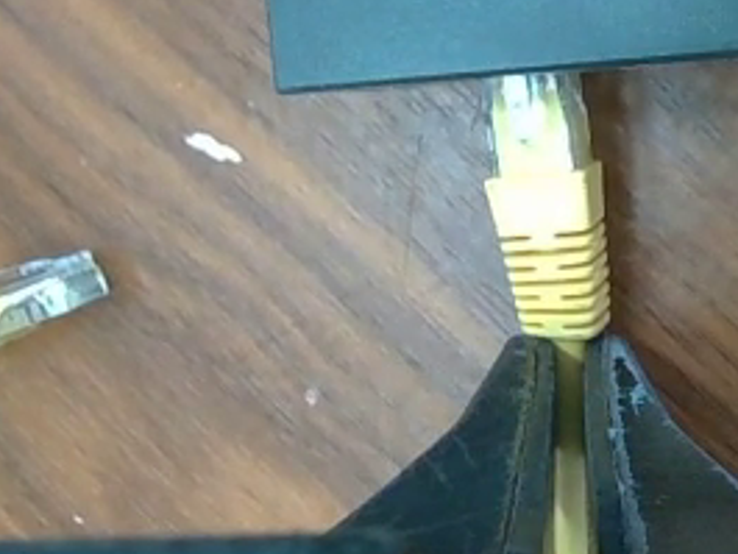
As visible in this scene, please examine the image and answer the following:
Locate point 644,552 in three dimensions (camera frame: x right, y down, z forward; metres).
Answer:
(0.020, 0.020, 0.078)

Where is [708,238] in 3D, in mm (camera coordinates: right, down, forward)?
(45, -5, 141)

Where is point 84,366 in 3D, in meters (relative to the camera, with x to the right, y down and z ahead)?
(-0.045, 0.014, 0.189)

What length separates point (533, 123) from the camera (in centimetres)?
13.1

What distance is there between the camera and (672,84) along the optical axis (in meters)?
0.139

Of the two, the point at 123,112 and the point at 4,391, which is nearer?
the point at 123,112

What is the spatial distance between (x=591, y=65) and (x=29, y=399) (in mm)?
118

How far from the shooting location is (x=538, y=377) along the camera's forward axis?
5.01 inches

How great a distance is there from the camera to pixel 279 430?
0.175 meters

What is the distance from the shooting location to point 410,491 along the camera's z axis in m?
0.094

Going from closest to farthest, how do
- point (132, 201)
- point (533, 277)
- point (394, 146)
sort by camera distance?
point (533, 277), point (394, 146), point (132, 201)

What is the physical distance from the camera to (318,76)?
0.131 metres

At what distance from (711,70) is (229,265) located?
7.9 cm

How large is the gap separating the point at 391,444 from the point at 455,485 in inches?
2.84

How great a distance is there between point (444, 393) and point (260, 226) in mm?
37

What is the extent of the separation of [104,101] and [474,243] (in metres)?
0.064

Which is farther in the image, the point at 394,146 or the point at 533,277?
the point at 394,146

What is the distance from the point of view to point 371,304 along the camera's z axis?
0.539 ft

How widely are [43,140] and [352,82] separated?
0.241 ft

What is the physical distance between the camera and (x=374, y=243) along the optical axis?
0.532ft

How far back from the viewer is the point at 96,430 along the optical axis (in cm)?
19.0

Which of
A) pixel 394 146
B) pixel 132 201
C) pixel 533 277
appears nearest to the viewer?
pixel 533 277
